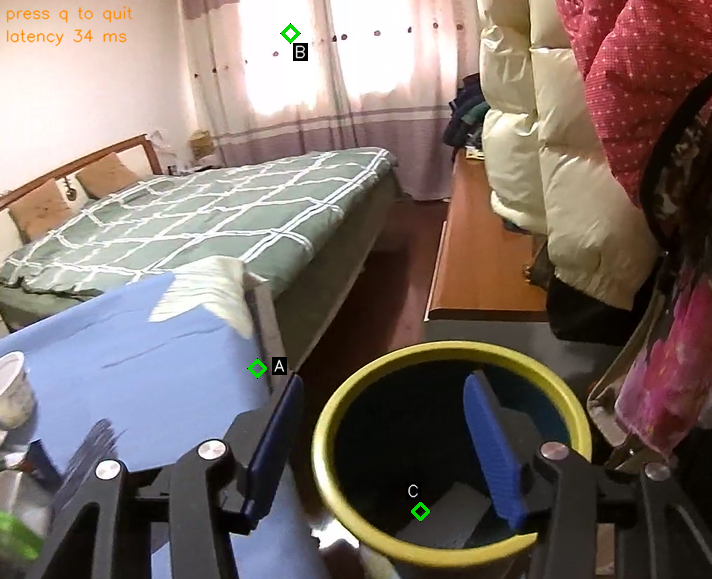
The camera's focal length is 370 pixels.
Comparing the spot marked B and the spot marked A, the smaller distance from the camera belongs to the spot marked A.
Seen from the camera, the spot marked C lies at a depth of 414 millimetres.
